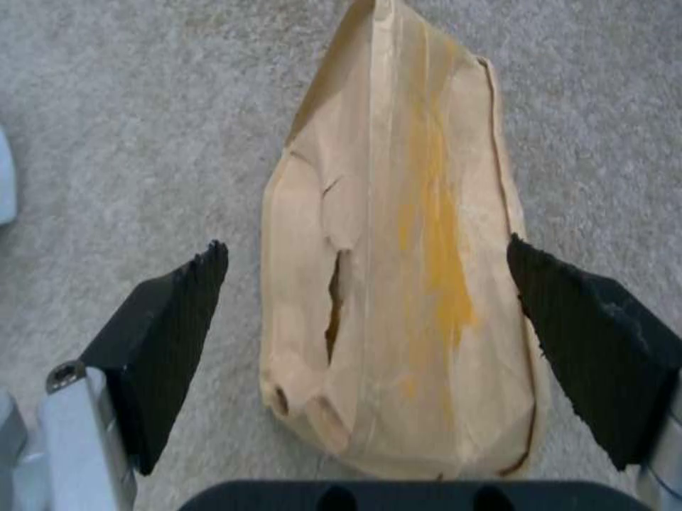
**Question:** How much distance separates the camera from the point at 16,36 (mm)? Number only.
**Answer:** 227

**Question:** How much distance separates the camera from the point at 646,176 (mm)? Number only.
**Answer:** 220

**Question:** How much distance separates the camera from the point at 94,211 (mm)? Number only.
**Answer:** 195

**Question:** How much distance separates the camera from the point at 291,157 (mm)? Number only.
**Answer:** 194

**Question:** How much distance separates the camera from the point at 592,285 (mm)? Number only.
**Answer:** 85

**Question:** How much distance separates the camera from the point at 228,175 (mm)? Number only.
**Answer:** 206

